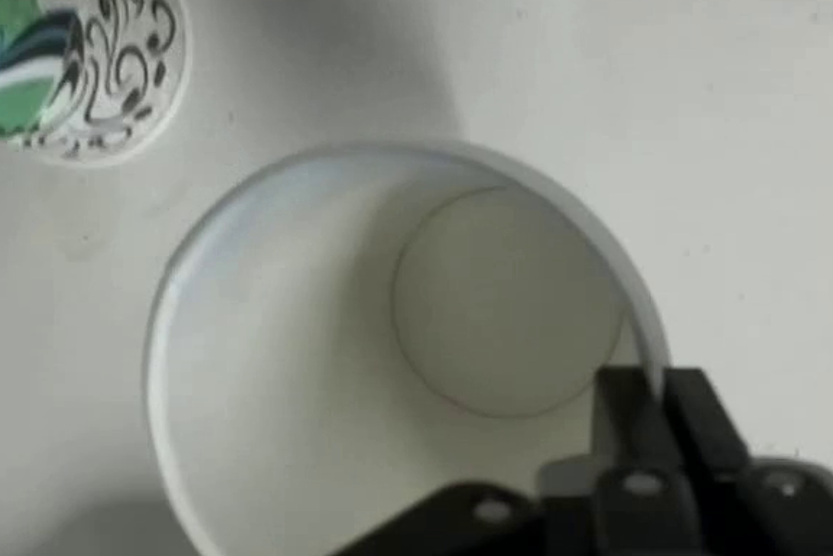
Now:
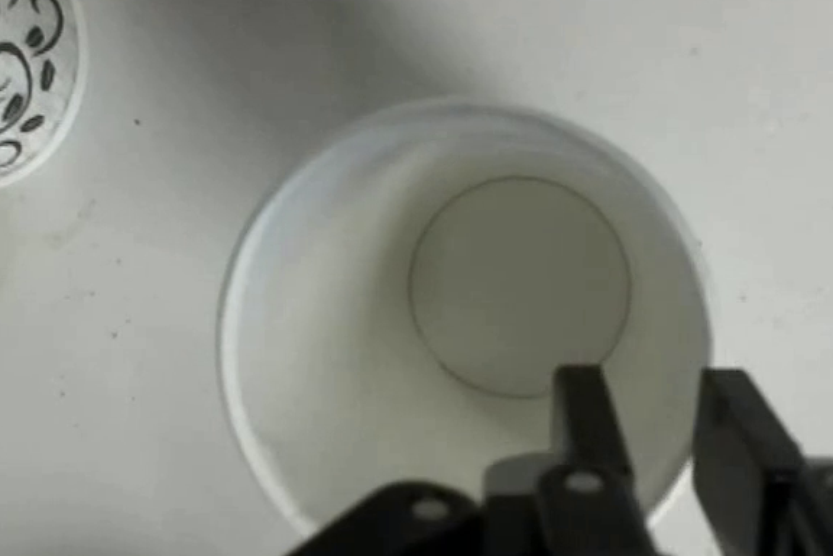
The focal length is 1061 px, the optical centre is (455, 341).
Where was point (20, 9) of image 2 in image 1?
[144, 18]
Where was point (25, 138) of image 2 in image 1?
[136, 124]
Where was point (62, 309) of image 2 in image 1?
[153, 270]
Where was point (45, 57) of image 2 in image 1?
[159, 58]
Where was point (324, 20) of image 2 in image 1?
[395, 41]
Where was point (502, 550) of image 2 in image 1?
on the gripper
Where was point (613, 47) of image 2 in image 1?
[638, 80]
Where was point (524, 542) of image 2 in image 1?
on the gripper
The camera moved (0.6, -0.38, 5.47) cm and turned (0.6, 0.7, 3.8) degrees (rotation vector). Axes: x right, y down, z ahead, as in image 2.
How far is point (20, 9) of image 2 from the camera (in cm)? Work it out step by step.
In image 1: (144, 18)
Lens distortion: small
With the camera's turn undone = (144, 18) rotated by (-0.6, -0.7, -3.8) degrees = (110, 51)
Parallax in x = 110 − 20 = 90 px
Pixels from centre = 110 − 455 = -345 px
Depth = (focal length × move right − pixels from centre × move ahead) / parallax = (1061 × 0.6 − (-345) × 5.47) / 90 = (636.6 − (-1887.15)) / 90 = 2523.75 / 90 = 28.0 cm
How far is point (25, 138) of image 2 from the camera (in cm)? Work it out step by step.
In image 1: (136, 124)
Lens distortion: small
With the camera's turn undone = (136, 124) rotated by (-0.6, -0.7, -3.8) degrees = (109, 157)
Parallax in x = 109 − 25 = 84 px
Pixels from centre = 109 − 455 = -346 px
Depth = (focal length × move right − pixels from centre × move ahead) / parallax = (1061 × 0.6 − (-346) × 5.47) / 84 = (636.6 − (-1892.62)) / 84 = 2529.22 / 84 = 30.1 cm
